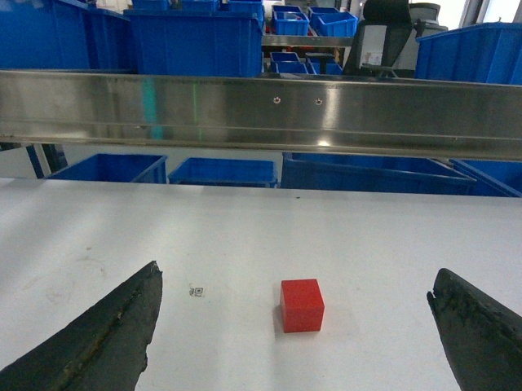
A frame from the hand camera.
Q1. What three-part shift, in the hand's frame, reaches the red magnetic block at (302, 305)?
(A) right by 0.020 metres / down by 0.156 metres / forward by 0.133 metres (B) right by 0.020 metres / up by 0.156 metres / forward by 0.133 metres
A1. (A) right by 0.020 metres / down by 0.156 metres / forward by 0.133 metres

